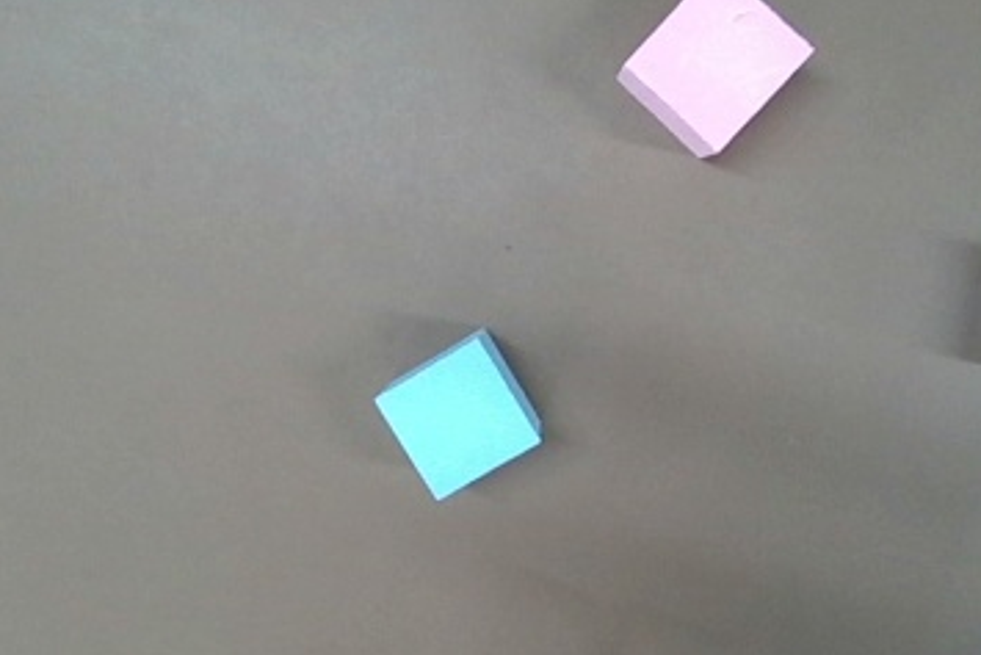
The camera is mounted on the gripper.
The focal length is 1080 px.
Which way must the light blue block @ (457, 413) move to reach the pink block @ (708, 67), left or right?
Right
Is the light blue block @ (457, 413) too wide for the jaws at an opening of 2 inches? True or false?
True
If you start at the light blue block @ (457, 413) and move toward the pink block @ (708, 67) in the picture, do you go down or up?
Up
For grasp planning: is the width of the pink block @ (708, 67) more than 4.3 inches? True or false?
False
